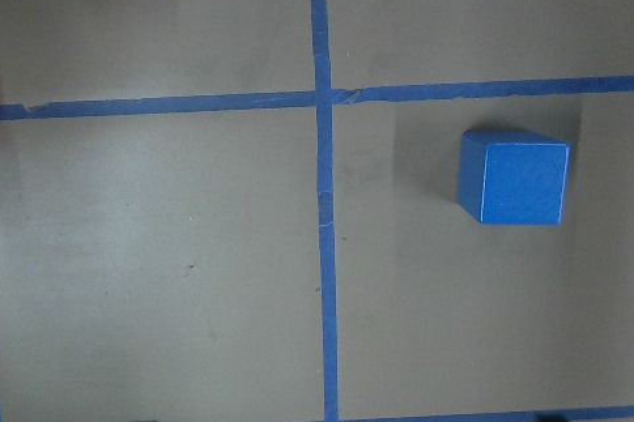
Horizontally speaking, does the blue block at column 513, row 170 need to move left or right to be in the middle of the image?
Left
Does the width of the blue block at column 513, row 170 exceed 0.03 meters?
Yes
